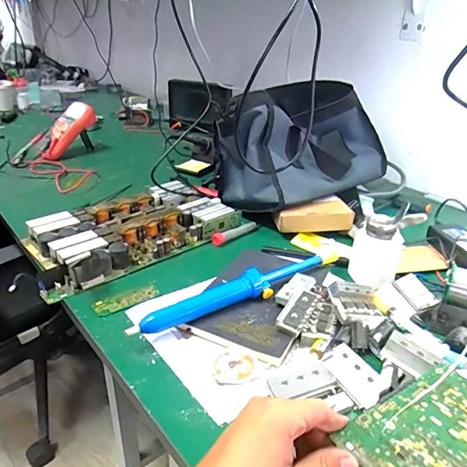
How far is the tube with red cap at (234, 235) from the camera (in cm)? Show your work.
Endpoints: (211, 242), (255, 222)
True size ≈ 8.4 cm
Size in pixels = √((255 − 211)² + (242 − 222)²) = 48 px
Focal length ≈ 420 px
Distance from the camera = focal length × true size / size in pixels = 420 × 8.4 / 48 = 73.5 cm
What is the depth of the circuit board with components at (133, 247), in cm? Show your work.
Endpoints: (40, 290), (240, 212)
True size ≈ 36.3 cm
Size in pixels = √((240 − 40)² + (290 − 212)²) = 215 px
Distance from the camera = focal length × true size / size in pixels = 420 × 36.3 / 215 = 70.9 cm
